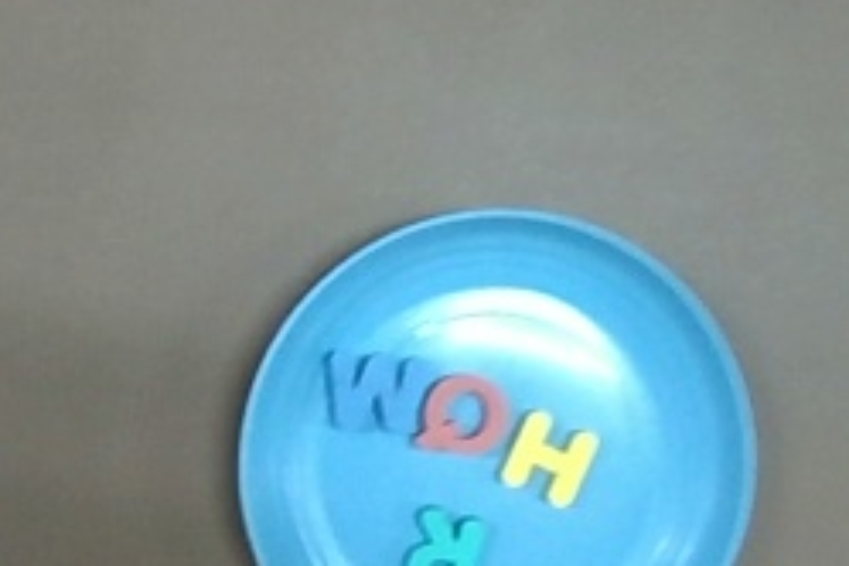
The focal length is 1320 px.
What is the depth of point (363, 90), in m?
0.511
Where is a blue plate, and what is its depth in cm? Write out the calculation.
Location: (496, 468)
Edges: (240, 465), (755, 465)
Apparent size = 755 - 240 = 515 px
Actual size ~ 19.6 cm
Distance from the camera = focal length * actual size / apparent size = 1320 * 19.6 / 515 = 50.2 cm
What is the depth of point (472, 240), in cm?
50.4
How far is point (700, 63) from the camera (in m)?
0.518
